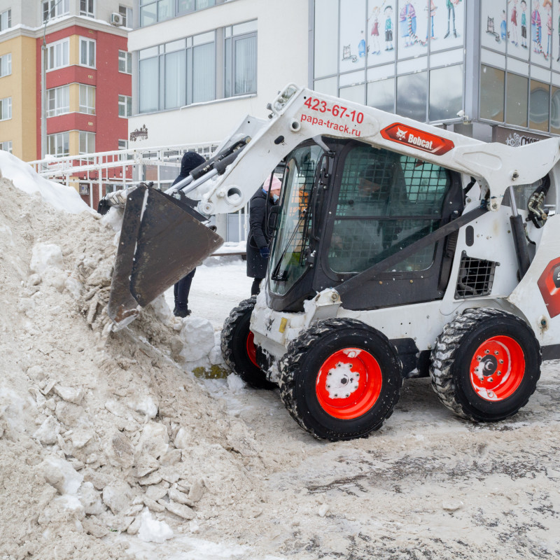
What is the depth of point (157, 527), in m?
3.400
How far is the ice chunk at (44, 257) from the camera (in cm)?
499.2
